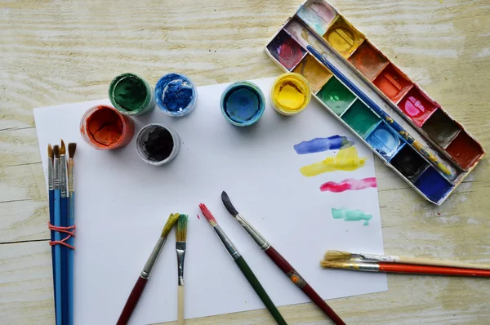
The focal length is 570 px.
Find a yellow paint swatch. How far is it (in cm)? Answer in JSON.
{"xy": [336, 163], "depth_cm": 48.0}
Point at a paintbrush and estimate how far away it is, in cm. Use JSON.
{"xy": [382, 113], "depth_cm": 46.9}
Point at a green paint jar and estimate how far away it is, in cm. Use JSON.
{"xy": [131, 95], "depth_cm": 46.0}
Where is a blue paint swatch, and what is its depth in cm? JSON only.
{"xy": [322, 144], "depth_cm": 48.0}
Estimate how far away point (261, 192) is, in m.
0.479
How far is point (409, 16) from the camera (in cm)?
48.1
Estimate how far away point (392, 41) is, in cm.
48.1
